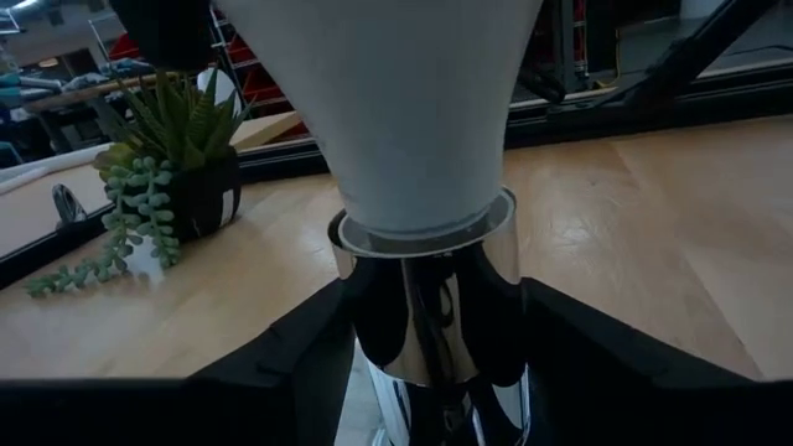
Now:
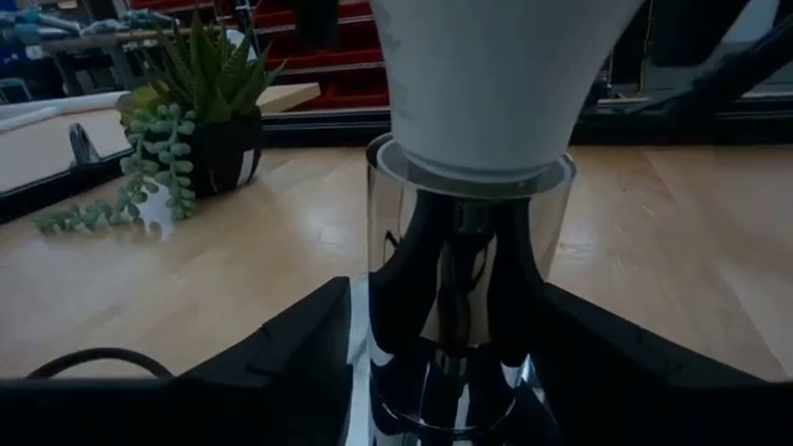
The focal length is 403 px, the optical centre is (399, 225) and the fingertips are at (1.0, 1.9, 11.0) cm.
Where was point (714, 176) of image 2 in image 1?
[678, 159]
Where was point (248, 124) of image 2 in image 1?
[223, 166]
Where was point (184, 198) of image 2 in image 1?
[167, 246]
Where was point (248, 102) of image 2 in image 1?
[221, 143]
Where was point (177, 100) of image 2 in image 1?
[151, 153]
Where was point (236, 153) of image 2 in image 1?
[215, 194]
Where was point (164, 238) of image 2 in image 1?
[153, 287]
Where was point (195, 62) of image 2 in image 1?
[164, 113]
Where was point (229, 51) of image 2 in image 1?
[197, 98]
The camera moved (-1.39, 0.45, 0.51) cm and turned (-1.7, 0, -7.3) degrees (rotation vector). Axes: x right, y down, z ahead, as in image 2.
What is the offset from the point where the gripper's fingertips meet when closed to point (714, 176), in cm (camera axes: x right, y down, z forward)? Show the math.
Same point in image 1: (678, 159)
Lens distortion: small
With the camera's turn undone = (678, 159) rotated by (1.7, 0, 7.3) degrees = (686, 183)
Parallax in x = 686 − 714 = -28 px
Pixels from centre = 686 − 399 = 287 px
Depth = (focal length × move right − pixels from centre × move ahead) ÷ parallax = (403 × (-1.39) − 287 × 0.51) ÷ (-28) = (-560.17 − 146.37) ÷ (-28) = -706.54 ÷ (-28) = 25.2 cm
Right of the camera ≈ 20.0 cm
Down from the camera ≈ -3.1 cm
Offset = (right, down, depth) − fingertips = (20.0, -3.1, 25.2) − (1.0, 1.9, 11.0) = (19.0, -5.0, 14.2) cm
If I closed now, would that point be between the fingertips? no
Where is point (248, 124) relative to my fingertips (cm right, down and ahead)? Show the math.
Same point in image 1: (223, 166)
Lens distortion: small
With the camera's turn undone = (223, 166) rotated by (1.7, 0, 7.3) degrees = (232, 132)
Parallax in x = 232 − 248 = -16 px
Pixels from centre = 232 − 399 = -167 px
Depth = (focal length × move right − pixels from centre × move ahead) ÷ parallax = (403 × (-1.39) − (-167) × 0.51) ÷ (-16) = (-560.17 − (-85.17)) ÷ (-16) = -475 ÷ (-16) = 29.7 cm
Right of the camera = (x − centre x) × depth ÷ focal length = (248 − 399) × 29.7 ÷ 403 = -11.1 cm
Down from the camera = (y − centre y) × depth ÷ focal length = (124 − 225) × 29.7 ÷ 403 = -7.4 cm
Offset = (right, down, depth) − fingertips = (-11.1, -7.4, 29.7) − (1.0, 1.9, 11.0) = (-12.1, -9.3, 18.7) cm
If I closed now, would that point be between the fingertips? no
